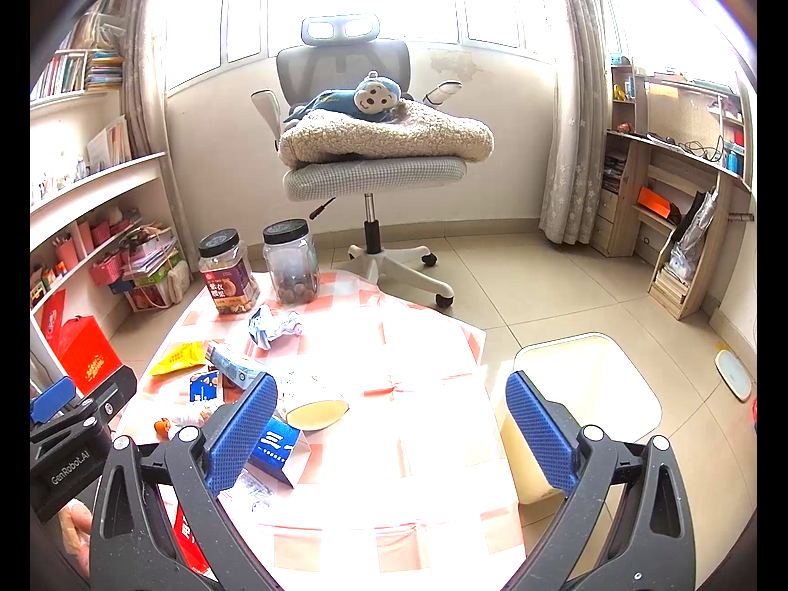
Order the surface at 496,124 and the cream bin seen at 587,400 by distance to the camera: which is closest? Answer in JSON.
{"value": "cream bin seen at 587,400"}

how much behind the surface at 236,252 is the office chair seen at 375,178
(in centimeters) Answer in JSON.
{"value_cm": 8.1}

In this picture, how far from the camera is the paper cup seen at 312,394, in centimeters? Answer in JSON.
{"value_cm": 31.1}

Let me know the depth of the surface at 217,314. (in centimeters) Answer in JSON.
{"value_cm": 55.6}

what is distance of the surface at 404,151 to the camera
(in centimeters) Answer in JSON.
{"value_cm": 59.9}

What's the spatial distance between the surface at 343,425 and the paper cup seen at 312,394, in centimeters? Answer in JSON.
{"value_cm": 6.5}

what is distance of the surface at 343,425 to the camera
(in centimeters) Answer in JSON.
{"value_cm": 33.6}

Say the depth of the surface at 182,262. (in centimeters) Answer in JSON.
{"value_cm": 117.1}

